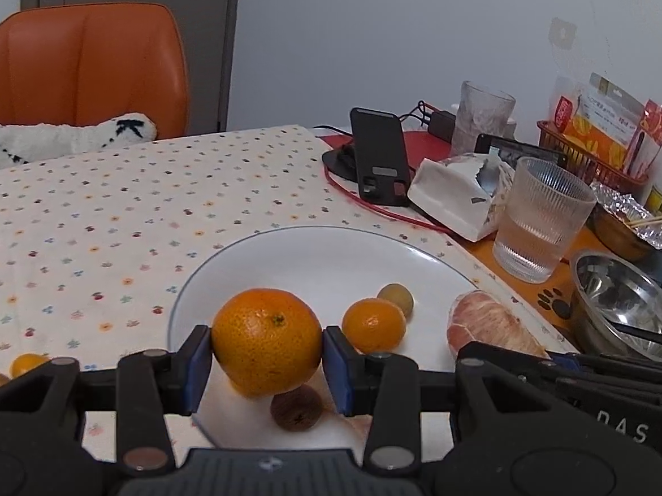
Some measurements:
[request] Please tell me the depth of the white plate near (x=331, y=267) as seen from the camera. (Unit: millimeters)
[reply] It's about 298 mm away.
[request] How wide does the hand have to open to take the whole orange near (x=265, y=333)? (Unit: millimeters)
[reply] Just about 38 mm.
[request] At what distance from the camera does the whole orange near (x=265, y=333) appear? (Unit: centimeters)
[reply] It's 13.8 cm away.
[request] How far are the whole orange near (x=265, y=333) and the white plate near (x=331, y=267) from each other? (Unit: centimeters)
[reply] 16.6 cm
